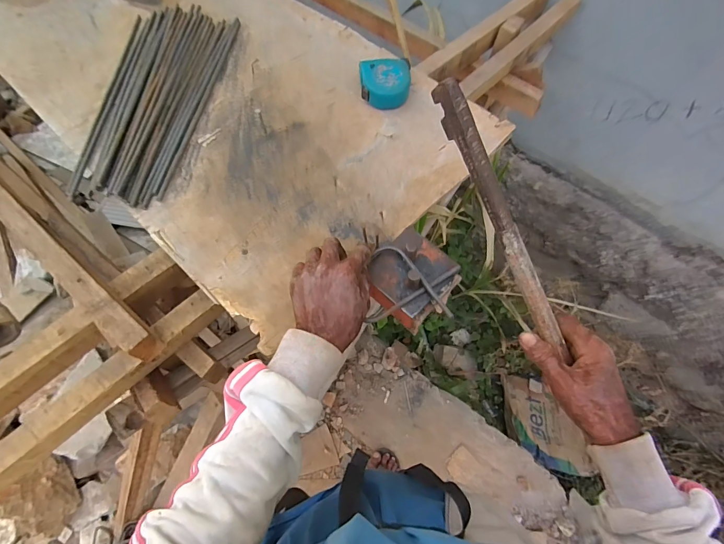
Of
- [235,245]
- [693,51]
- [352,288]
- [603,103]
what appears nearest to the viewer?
[352,288]

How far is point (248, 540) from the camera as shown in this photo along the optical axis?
0.300 m

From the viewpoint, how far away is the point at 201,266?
0.483 metres

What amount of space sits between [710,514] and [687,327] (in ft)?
3.899

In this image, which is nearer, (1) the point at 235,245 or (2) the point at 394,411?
(1) the point at 235,245

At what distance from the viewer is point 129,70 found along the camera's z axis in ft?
1.994

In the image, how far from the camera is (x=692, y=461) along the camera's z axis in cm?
150.6

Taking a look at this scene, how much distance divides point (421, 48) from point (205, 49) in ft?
1.618

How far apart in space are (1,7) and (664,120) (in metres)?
1.463

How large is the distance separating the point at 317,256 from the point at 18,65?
674 mm

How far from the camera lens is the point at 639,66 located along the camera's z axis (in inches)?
33.66

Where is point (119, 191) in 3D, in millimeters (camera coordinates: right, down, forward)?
(-337, -112, 508)

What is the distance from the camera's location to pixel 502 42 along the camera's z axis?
2.665ft

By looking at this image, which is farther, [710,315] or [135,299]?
[710,315]

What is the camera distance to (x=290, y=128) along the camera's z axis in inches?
22.81

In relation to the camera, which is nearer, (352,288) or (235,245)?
(352,288)

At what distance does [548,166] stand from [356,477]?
46.33 inches

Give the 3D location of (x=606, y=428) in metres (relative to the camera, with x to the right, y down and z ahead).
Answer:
(0.228, 0.146, 0.340)

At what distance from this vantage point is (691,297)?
115.8 centimetres

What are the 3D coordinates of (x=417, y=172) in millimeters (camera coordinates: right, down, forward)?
(83, -149, 545)

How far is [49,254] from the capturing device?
50.0cm

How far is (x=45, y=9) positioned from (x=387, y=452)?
1.431 m

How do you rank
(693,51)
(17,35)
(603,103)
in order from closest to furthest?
1. (17,35)
2. (693,51)
3. (603,103)
